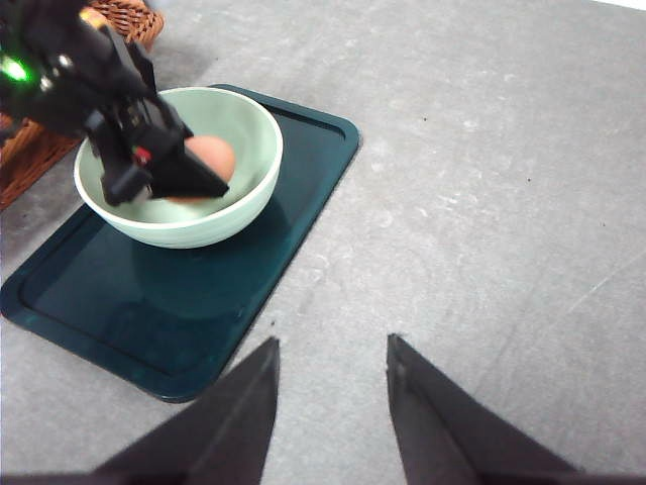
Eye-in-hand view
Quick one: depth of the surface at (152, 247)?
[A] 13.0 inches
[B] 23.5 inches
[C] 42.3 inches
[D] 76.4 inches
[A] 13.0 inches
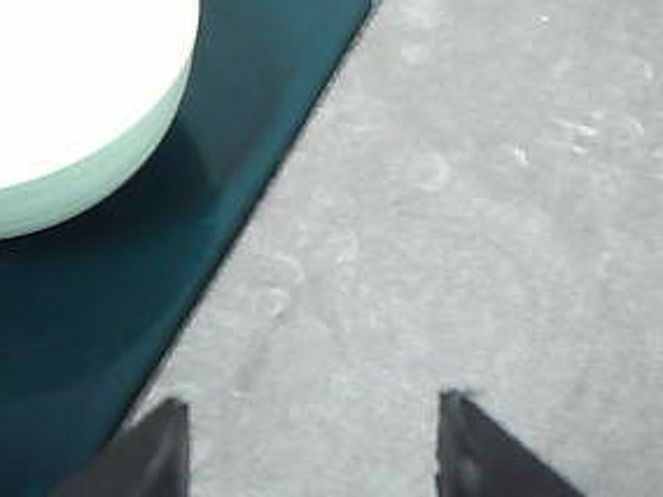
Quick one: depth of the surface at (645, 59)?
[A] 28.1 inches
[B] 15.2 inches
[B] 15.2 inches
